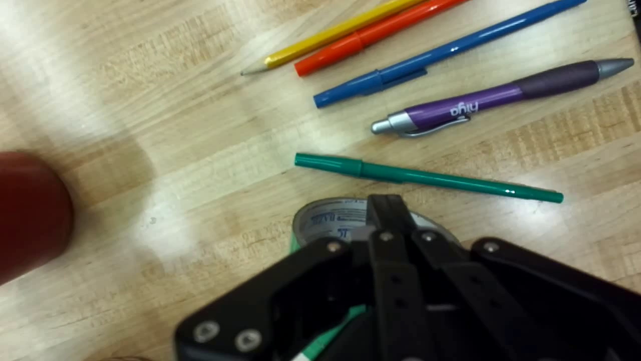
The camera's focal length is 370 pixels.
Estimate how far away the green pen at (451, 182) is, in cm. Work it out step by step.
Physical size ≈ 15.5 cm
Endpoints: (295, 158), (562, 200)
Apparent size = sqrt((562 - 295)^2 + (200 - 158)^2) = 270 px
Distance = focal length * physical size / apparent size = 370 * 15.5 / 270 = 21.2 cm
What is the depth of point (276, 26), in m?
0.215
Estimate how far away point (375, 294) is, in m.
0.090
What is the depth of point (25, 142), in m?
0.241
